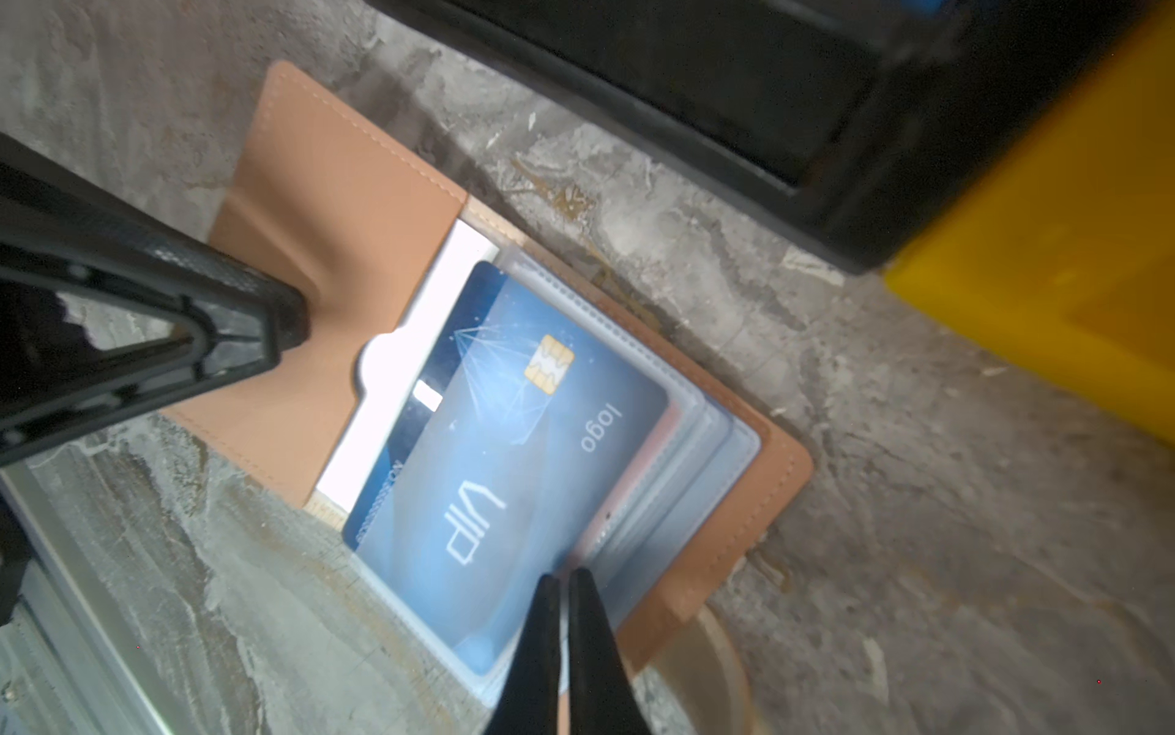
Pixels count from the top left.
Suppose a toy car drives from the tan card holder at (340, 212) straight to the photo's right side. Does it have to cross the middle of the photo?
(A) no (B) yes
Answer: (B) yes
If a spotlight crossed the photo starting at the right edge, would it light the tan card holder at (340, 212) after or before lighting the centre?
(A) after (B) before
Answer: (A) after
